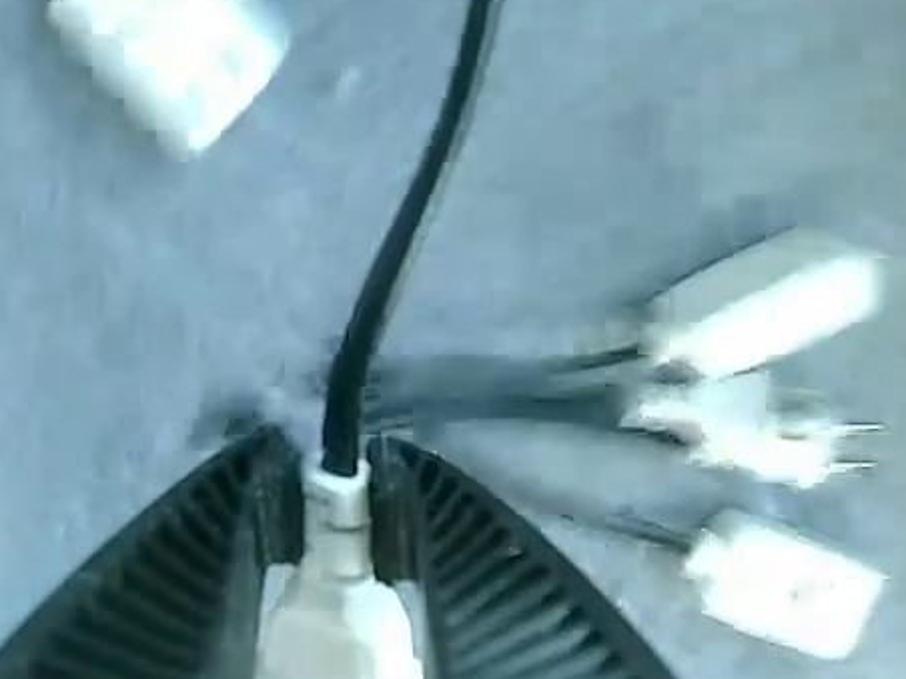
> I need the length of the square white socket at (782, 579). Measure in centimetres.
Approx. 5.6 cm.
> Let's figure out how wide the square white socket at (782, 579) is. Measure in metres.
Approx. 0.033 m.
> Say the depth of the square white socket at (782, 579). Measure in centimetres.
Approx. 26.6 cm.
